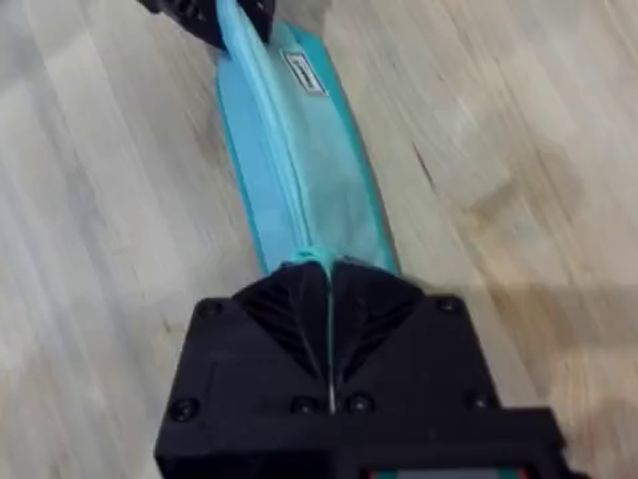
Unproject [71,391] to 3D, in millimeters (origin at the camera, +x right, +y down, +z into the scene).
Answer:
(-184, 113, 365)

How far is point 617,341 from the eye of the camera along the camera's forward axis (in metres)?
0.28

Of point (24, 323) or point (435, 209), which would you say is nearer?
point (435, 209)

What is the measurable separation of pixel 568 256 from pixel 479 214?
0.06 m

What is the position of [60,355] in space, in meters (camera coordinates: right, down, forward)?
(-0.194, 0.087, 0.369)

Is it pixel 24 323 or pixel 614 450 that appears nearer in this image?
pixel 614 450

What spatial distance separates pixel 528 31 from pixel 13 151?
0.39m

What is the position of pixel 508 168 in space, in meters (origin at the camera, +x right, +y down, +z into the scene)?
(0.118, -0.044, 0.301)

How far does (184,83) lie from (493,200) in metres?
0.23

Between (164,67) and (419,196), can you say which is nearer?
(419,196)

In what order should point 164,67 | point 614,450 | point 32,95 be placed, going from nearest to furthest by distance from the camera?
point 614,450 < point 164,67 < point 32,95

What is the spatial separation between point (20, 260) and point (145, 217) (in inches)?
4.42

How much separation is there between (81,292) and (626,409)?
1.219 feet

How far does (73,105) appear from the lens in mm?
379

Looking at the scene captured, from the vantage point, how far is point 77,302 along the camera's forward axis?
0.37 meters

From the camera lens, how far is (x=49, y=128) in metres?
0.38

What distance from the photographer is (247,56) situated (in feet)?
0.82

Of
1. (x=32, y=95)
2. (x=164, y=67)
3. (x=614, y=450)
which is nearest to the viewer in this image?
(x=614, y=450)

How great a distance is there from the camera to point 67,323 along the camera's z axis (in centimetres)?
37.0

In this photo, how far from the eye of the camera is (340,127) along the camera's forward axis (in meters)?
0.29

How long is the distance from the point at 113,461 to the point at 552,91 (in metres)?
0.39

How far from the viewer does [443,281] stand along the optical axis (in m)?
0.31

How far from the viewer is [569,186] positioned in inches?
11.50
